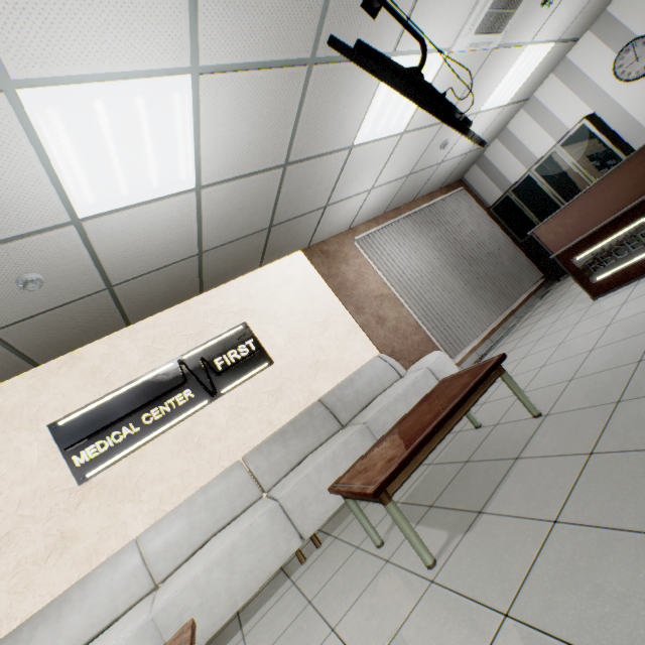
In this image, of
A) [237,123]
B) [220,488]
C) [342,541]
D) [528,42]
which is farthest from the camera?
[528,42]

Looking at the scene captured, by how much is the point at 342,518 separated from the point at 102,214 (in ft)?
11.7

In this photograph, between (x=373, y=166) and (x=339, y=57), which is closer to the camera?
(x=339, y=57)

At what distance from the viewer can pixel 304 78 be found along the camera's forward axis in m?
2.68

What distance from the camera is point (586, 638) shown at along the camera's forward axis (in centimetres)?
106

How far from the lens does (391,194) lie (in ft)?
19.7

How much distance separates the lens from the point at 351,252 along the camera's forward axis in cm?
592

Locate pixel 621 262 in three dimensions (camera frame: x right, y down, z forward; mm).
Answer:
(3484, -699, 3760)

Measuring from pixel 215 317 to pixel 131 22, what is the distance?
3303 mm

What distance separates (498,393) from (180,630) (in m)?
3.36

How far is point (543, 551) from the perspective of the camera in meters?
1.44

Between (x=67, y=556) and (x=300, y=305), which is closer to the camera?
(x=67, y=556)

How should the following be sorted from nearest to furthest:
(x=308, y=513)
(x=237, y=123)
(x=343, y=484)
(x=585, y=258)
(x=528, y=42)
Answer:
(x=343, y=484) → (x=237, y=123) → (x=308, y=513) → (x=585, y=258) → (x=528, y=42)

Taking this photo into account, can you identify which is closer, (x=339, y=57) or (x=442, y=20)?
(x=339, y=57)

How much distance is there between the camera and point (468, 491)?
2256 mm

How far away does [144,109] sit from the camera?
211cm

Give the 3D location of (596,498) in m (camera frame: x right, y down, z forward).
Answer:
(1.28, 0.82, 1.51)

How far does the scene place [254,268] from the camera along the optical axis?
502 centimetres

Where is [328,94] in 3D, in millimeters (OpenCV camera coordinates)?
(51, -2111, 2982)

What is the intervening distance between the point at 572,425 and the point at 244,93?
3.32 metres

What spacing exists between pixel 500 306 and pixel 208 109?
19.8 ft

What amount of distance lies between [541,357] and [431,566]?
9.09 feet

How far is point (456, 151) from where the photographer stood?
246 inches
